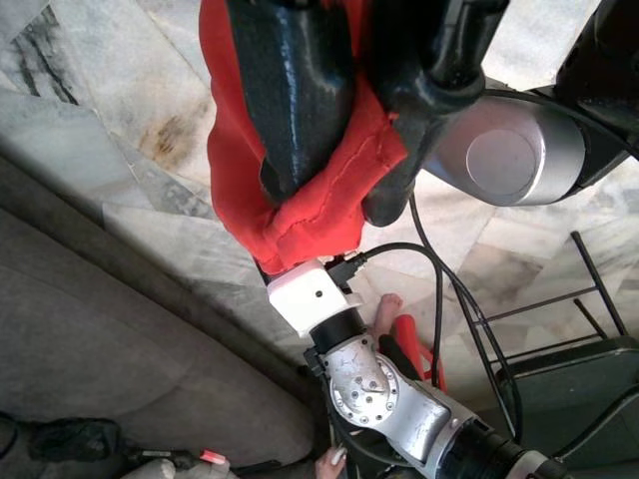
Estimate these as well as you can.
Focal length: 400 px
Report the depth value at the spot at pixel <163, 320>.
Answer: 106.8 centimeters from the camera.
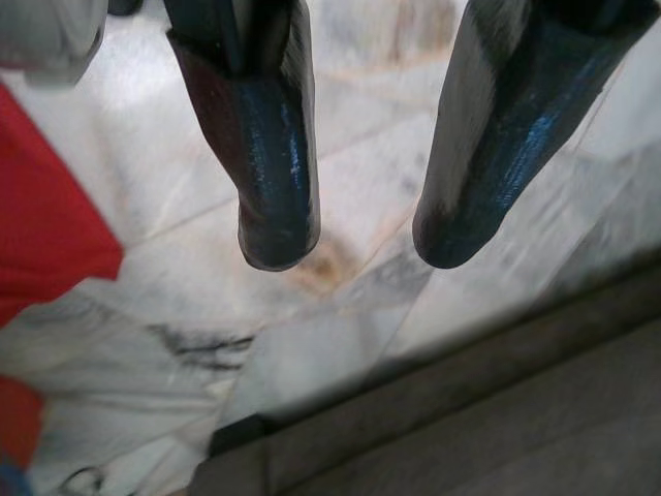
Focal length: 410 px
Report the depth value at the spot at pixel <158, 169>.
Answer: 61.2 centimeters from the camera.
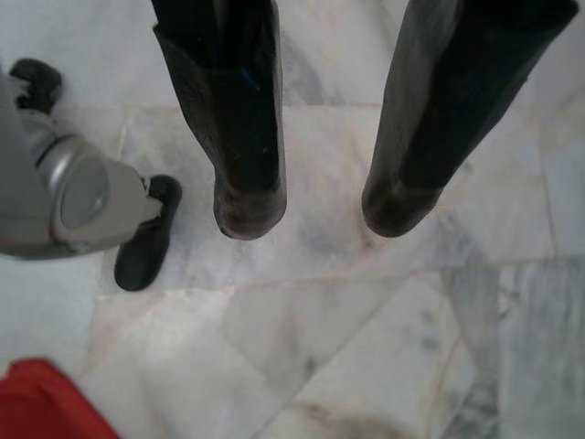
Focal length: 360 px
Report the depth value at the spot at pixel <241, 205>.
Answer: 8.0 centimeters from the camera.
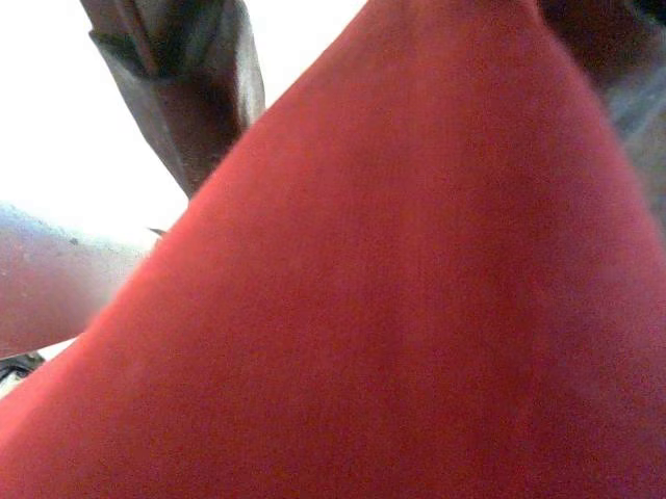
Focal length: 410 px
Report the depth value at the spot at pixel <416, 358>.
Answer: 5.5 centimeters from the camera.
